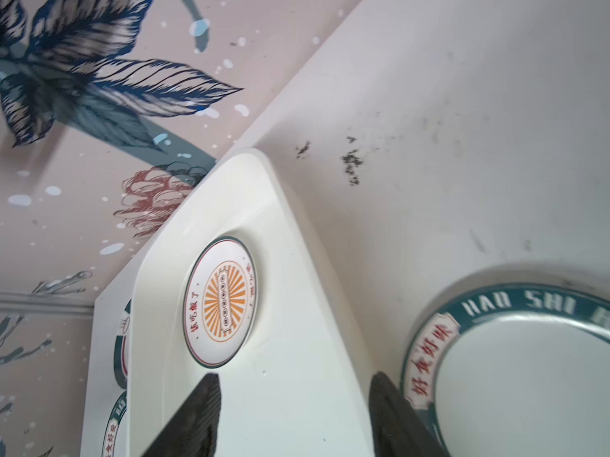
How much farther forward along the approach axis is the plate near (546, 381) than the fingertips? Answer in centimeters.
6.2 cm.
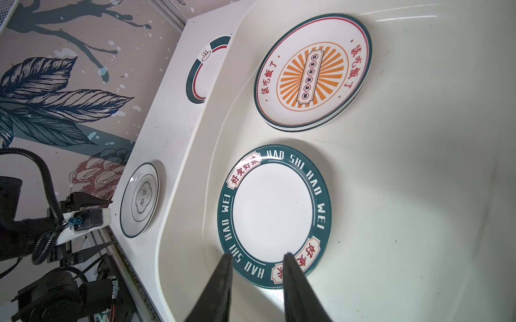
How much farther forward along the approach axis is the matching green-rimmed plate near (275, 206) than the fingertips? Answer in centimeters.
14.6 cm.
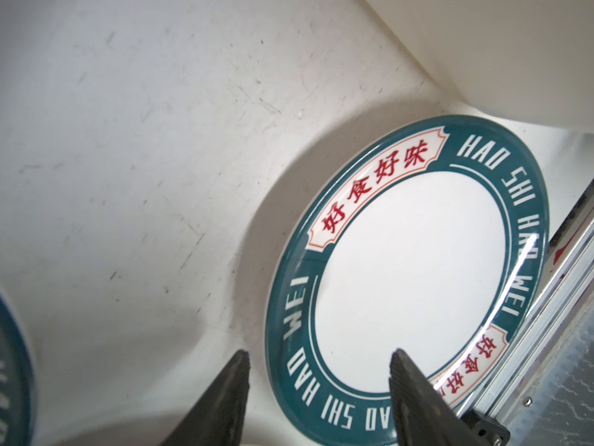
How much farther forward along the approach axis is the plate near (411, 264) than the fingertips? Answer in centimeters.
5.0 cm.
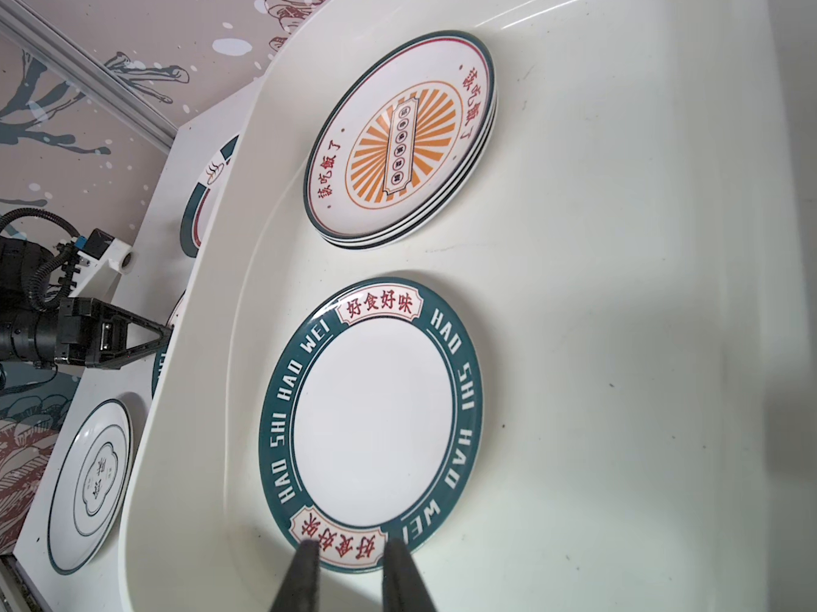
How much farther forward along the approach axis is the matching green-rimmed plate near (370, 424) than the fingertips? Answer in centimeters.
15.4 cm.
